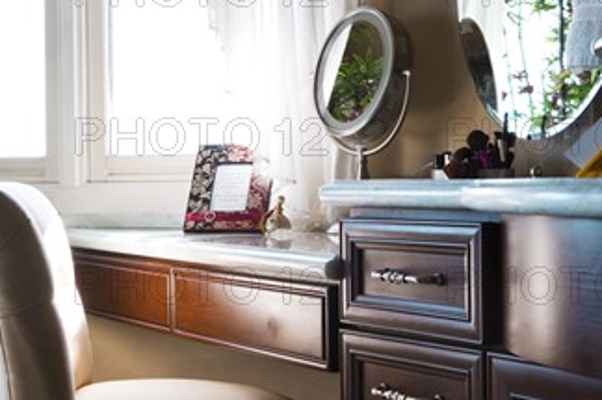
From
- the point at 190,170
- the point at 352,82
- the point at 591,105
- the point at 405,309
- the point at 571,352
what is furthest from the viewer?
the point at 190,170

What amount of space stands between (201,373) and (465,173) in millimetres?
1135

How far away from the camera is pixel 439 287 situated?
168cm

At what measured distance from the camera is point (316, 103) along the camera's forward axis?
103 inches

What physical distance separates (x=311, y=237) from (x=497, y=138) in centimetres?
50

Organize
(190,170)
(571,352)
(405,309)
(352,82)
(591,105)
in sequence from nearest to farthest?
(571,352)
(405,309)
(591,105)
(352,82)
(190,170)

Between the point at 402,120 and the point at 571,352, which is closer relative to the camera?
the point at 571,352

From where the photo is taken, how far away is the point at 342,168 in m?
2.69

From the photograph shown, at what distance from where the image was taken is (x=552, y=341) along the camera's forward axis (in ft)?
4.52

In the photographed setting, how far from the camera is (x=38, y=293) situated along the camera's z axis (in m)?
2.17

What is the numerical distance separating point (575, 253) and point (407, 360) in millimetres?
492

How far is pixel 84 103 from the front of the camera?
3236mm

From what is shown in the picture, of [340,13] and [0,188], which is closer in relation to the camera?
[0,188]

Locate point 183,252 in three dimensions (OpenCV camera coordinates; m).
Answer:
(-0.24, 0.10, 2.44)

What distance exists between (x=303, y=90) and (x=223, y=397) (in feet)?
2.52

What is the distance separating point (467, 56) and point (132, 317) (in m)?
0.92

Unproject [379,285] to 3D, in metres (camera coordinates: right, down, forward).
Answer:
(0.12, 0.13, 1.83)

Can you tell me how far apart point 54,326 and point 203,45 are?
1124mm

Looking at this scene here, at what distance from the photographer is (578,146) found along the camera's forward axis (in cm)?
219

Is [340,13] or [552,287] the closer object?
[552,287]

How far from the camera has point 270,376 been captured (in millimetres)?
2894

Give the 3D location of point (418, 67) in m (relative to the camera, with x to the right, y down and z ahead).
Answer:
(0.25, -0.28, 2.65)

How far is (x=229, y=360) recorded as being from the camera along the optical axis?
2978mm
